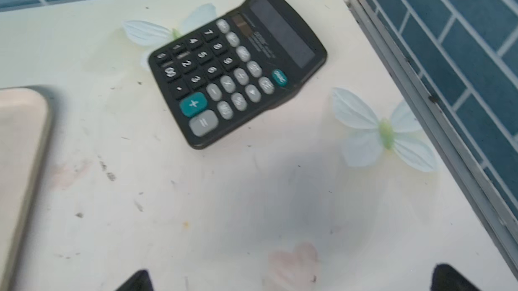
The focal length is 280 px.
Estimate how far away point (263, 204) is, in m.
0.228
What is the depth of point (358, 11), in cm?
38.7
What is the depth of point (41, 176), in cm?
22.9
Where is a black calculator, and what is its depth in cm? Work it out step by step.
Position in the image: (238, 65)
Opposite edges: (169, 107), (306, 23)
Apparent size = √((306 - 169)² + (107 - 23)²) = 161 px
Actual size ≈ 14.8 cm
Distance from the camera = focal length × actual size / apparent size = 280 × 14.8 / 161 = 25.7 cm
